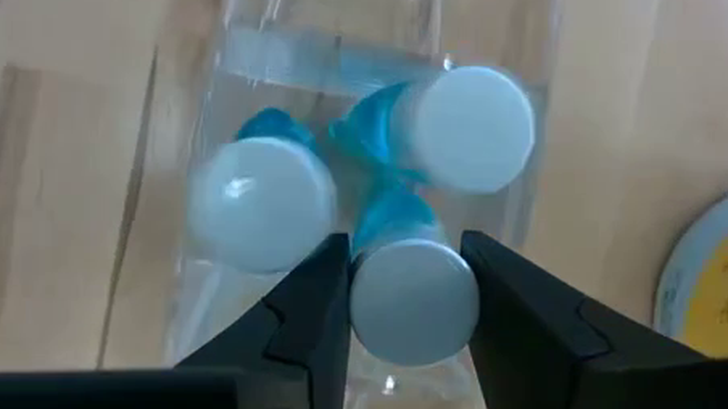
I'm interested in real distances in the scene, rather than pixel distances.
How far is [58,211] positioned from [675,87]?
0.221 metres

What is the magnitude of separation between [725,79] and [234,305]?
0.200 m

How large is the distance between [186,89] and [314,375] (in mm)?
129

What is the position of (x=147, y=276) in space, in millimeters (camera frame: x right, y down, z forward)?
(-71, 23, 173)

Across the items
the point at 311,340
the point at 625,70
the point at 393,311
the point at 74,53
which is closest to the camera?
the point at 311,340

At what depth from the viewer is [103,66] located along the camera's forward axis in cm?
16.1

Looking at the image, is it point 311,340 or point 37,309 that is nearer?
point 311,340

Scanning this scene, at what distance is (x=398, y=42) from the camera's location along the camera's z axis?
17.4 centimetres

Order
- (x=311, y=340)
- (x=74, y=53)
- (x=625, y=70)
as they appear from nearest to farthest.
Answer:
(x=311, y=340) → (x=74, y=53) → (x=625, y=70)

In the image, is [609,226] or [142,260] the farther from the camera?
[609,226]

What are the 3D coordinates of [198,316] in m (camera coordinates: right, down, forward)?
(-0.055, 0.037, 0.178)

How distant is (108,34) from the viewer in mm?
160

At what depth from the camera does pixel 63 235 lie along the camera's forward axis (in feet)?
0.548

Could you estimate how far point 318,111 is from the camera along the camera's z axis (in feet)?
0.567

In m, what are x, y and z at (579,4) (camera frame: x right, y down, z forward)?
(0.077, -0.072, 0.183)

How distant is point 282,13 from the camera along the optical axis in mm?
167

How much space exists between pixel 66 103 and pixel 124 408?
154 mm

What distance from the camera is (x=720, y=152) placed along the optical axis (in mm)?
200

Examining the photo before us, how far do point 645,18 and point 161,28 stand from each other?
0.557 ft

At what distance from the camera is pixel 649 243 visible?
20.1 centimetres

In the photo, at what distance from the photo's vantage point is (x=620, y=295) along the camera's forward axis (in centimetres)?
20.2

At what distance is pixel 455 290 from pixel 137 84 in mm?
125

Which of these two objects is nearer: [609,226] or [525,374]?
[525,374]
